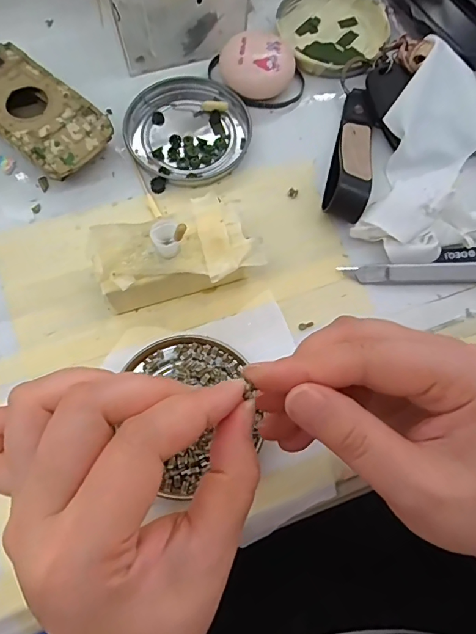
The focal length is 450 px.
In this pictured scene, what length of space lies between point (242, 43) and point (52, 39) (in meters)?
0.139

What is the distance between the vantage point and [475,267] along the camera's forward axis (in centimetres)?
26.2

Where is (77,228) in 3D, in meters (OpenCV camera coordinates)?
(-0.096, -0.053, 0.271)

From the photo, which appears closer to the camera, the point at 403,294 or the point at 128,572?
the point at 128,572

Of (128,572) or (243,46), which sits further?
(243,46)

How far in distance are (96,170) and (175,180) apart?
0.051m

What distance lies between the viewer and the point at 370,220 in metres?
0.260

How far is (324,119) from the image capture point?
0.301 metres

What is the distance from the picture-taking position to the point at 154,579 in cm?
14.5

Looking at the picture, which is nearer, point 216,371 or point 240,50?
point 216,371

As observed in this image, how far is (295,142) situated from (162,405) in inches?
8.55

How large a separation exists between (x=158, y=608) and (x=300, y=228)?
20.7 centimetres

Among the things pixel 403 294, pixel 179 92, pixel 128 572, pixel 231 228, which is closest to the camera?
pixel 128 572

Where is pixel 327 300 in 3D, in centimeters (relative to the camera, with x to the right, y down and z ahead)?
(5.2, -1.0, 26.2)

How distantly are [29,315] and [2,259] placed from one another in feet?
0.130

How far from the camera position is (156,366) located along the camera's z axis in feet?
0.799

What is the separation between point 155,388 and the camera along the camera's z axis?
15.8 cm

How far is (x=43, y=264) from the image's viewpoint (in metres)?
0.265

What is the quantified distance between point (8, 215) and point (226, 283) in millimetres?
139

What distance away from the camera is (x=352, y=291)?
0.861ft

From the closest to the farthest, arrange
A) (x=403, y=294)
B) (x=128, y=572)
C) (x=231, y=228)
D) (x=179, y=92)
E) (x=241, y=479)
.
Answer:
(x=128, y=572)
(x=241, y=479)
(x=231, y=228)
(x=403, y=294)
(x=179, y=92)

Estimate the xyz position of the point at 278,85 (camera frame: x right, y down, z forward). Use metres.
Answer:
(0.027, -0.152, 0.293)

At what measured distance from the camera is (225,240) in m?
0.235
